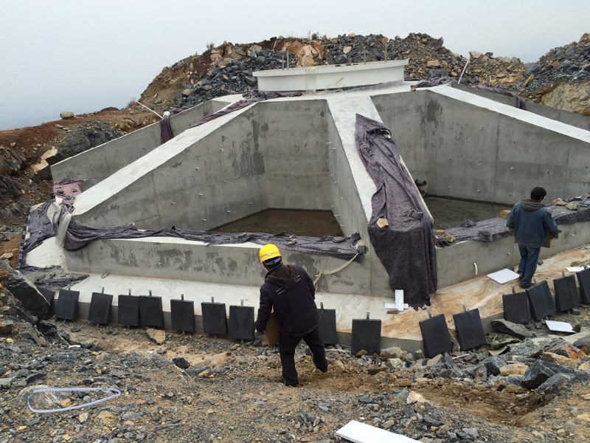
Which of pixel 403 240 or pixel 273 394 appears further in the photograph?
pixel 403 240

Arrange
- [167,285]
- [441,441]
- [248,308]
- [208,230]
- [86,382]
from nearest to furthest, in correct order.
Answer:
[441,441]
[86,382]
[248,308]
[167,285]
[208,230]

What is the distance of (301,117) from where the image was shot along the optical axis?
1105 centimetres

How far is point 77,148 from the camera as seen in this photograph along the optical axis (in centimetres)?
1404

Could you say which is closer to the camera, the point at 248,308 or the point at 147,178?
the point at 248,308

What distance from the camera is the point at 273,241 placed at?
7.01 metres

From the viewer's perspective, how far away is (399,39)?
19.1m

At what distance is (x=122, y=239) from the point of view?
7602mm

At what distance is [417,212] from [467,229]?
3.55 feet

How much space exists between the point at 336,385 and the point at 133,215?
6.11m

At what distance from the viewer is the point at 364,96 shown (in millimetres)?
10906

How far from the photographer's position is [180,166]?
32.3 ft

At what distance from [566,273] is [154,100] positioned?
17337 millimetres

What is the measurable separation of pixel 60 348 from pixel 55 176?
8.44m

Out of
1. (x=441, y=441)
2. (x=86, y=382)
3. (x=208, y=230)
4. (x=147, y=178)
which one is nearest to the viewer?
(x=441, y=441)

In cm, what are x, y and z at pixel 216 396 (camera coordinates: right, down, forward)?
(-65, 145, 399)

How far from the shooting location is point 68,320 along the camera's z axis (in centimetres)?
714

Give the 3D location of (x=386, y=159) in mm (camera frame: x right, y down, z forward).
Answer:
(1522, -1041, 8000)

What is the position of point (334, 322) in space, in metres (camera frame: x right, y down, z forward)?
(0.49, 1.25, 5.93)

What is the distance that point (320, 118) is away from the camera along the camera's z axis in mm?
10945

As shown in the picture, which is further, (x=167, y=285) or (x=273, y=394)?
(x=167, y=285)

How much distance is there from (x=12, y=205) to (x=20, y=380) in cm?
954

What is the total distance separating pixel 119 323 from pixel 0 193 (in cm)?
699
